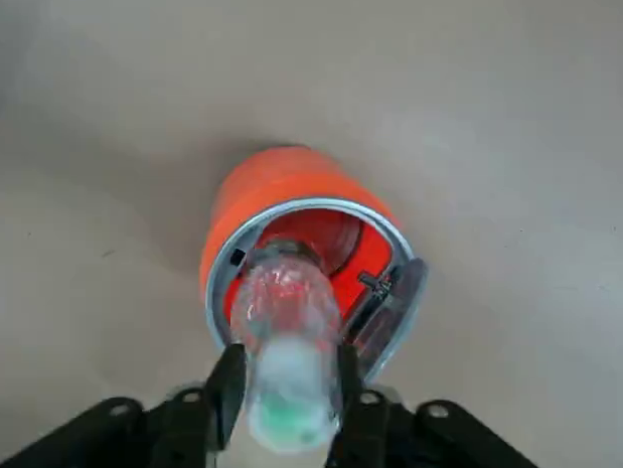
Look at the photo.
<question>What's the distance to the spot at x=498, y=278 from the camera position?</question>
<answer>0.558 m</answer>
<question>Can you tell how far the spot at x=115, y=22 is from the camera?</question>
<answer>0.391 m</answer>
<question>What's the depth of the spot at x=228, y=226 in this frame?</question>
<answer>0.271 m</answer>
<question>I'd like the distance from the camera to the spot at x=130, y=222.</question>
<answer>0.458 m</answer>
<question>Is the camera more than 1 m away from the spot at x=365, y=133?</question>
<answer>no</answer>
